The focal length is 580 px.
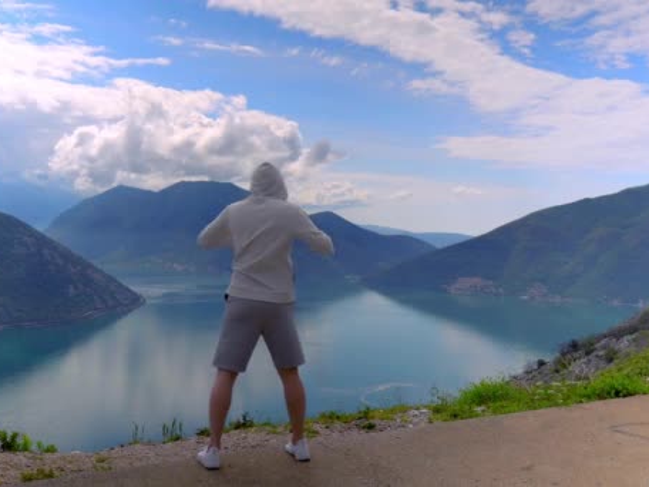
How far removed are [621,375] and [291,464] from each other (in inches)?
180

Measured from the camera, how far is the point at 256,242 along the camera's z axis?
3864 mm

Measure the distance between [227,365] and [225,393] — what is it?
0.60 ft

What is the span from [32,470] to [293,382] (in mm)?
1895

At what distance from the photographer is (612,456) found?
13.5 ft

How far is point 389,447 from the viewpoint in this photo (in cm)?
421

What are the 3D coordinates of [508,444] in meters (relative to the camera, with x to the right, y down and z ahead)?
(1.35, 1.48, 4.35)

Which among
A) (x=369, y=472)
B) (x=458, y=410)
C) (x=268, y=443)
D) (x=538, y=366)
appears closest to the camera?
(x=369, y=472)

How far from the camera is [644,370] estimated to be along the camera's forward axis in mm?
7793

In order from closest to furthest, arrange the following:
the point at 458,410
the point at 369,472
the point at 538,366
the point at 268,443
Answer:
the point at 369,472, the point at 268,443, the point at 458,410, the point at 538,366

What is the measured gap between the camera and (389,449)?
4177mm

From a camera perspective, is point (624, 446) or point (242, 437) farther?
point (242, 437)

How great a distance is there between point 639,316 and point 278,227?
158 ft

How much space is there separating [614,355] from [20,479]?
25.6 metres

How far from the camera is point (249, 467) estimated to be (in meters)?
3.76

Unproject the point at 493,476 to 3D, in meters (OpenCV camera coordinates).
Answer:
(1.06, 1.47, 3.73)

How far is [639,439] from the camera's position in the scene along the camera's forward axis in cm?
450

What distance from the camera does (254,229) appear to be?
3.89 m

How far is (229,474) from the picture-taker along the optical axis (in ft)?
11.9

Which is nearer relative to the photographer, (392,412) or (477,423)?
(477,423)

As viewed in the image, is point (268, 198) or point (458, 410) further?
point (458, 410)

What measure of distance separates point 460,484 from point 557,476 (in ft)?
2.19

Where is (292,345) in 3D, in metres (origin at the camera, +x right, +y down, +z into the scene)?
(-0.22, 0.68, 3.89)
